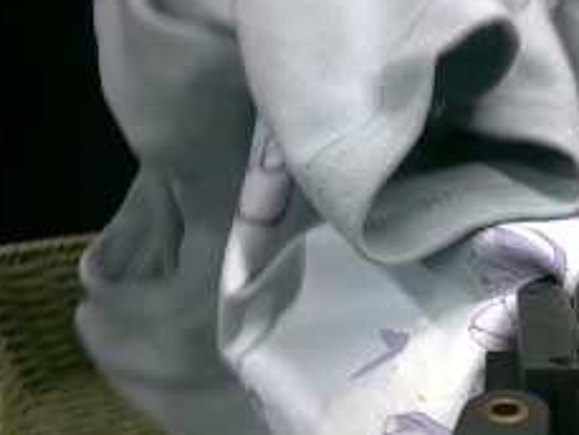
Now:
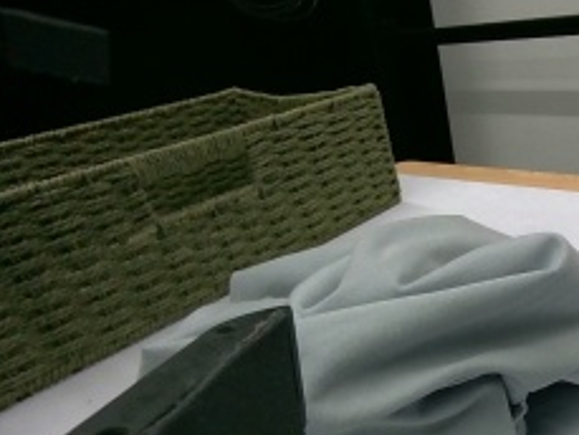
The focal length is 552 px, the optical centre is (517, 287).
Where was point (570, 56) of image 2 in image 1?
out of view
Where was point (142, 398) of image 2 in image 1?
on the gripper
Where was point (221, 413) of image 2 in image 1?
on the gripper
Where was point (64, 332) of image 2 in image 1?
out of view
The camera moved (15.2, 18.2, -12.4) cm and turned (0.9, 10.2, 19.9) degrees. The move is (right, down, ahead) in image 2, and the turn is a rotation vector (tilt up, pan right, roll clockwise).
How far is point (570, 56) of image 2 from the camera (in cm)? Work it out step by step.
Match in image 1: out of view, so can't triangulate
Depth ~ 153.1 cm
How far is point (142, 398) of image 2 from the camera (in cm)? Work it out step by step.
Match in image 1: it moves with the camera, so can't triangulate
Depth ~ 6.5 cm
